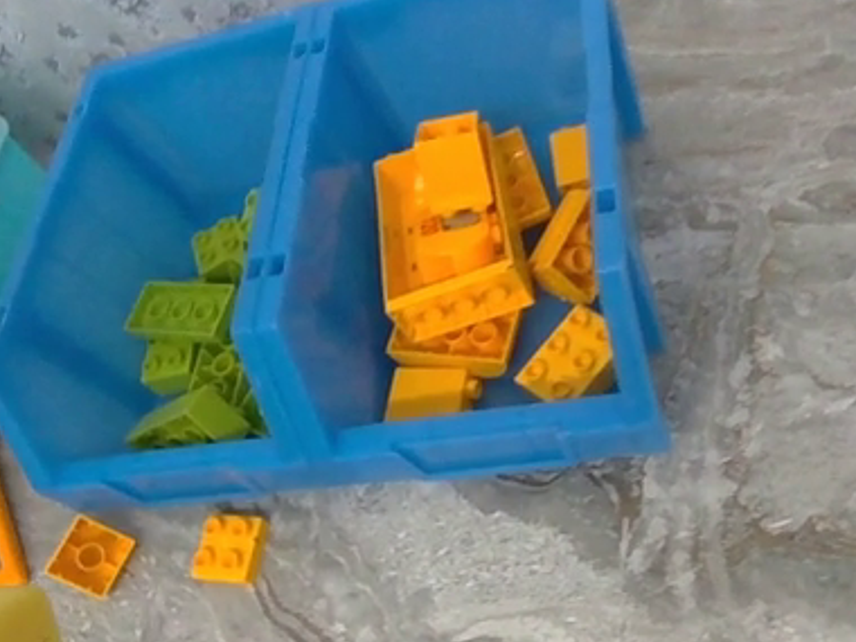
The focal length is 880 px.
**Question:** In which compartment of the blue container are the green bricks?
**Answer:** The green bricks are in the left compartment of the blue container.

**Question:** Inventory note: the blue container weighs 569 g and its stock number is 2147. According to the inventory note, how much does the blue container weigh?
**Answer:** The blue container weighs 569 g.

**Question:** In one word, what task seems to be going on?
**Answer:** Sorting

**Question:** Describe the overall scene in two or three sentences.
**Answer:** A blue plastic container with two compartments sits on a grey, stone-patterned surface. The compartments hold toy building bricks, green ones on the left and yellow-orange ones on the right. A few more yellow-orange pieces lie outside the container, and parts of other objects show at the left edge.

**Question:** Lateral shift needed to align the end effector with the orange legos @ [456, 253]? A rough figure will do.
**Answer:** 11 mm to the left

